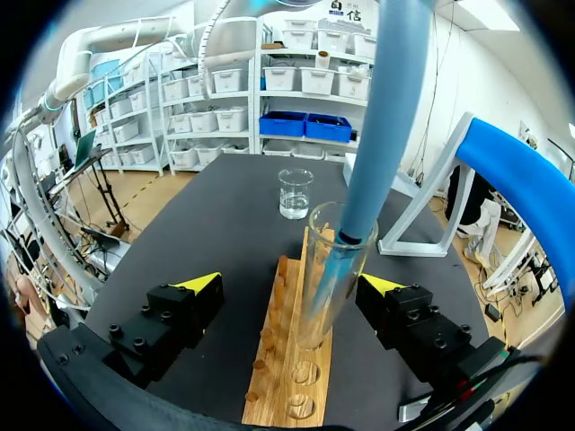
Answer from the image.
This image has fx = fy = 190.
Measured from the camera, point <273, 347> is 16.7 centimeters away.
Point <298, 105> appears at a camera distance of 197.9 centimeters.
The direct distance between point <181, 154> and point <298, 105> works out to 147.3 centimeters.
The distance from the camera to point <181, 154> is 186.8 centimeters.
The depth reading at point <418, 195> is 24.3 centimeters.
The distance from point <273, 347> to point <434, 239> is 38.7 centimeters.
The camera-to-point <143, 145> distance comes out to 220.7 centimeters.
